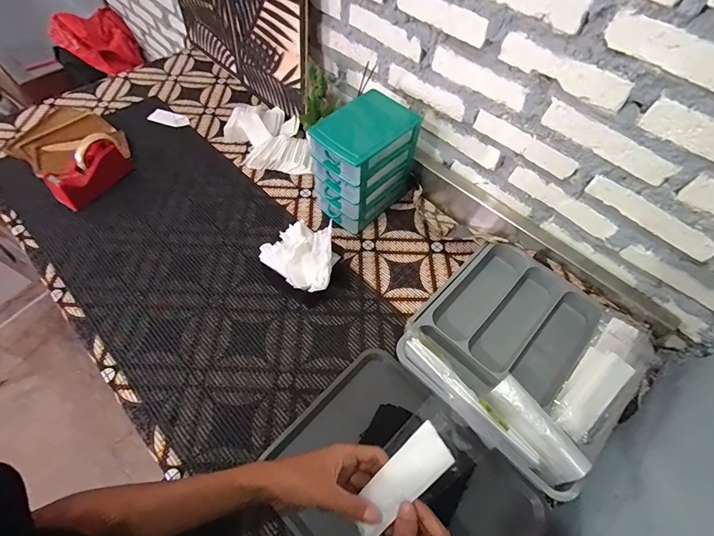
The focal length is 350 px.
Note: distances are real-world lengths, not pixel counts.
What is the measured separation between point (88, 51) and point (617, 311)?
7.862 ft

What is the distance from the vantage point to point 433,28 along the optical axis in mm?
615

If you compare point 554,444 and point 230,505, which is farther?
point 554,444

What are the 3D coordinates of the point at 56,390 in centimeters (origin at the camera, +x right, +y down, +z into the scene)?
(-124.6, 50.6, 144.6)

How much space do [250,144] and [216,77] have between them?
14.39 inches

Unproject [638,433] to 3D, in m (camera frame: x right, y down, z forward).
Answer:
(0.501, 0.294, 0.623)

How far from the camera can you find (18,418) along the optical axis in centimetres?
142.6

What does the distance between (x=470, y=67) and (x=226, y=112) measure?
29.48 inches

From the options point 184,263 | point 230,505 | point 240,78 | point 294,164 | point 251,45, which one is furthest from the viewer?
point 240,78

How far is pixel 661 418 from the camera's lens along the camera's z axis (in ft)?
1.988

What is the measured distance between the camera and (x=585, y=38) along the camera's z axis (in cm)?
47.5

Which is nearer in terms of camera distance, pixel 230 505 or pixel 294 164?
pixel 230 505

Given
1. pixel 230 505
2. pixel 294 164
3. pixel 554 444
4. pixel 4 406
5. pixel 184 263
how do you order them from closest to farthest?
1. pixel 230 505
2. pixel 554 444
3. pixel 184 263
4. pixel 294 164
5. pixel 4 406

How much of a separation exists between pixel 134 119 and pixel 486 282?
106.2 centimetres

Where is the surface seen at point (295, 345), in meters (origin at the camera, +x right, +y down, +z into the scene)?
(-0.115, 0.144, 0.648)

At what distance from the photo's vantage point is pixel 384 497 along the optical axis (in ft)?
1.205

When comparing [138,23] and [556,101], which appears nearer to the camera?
[556,101]

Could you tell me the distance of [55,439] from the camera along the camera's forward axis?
1.377 m

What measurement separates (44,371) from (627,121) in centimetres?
210.1

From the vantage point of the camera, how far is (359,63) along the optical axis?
0.798 metres

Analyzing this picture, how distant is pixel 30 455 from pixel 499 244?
6.083ft

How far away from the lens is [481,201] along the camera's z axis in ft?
2.515

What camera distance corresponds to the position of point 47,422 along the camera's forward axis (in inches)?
54.92
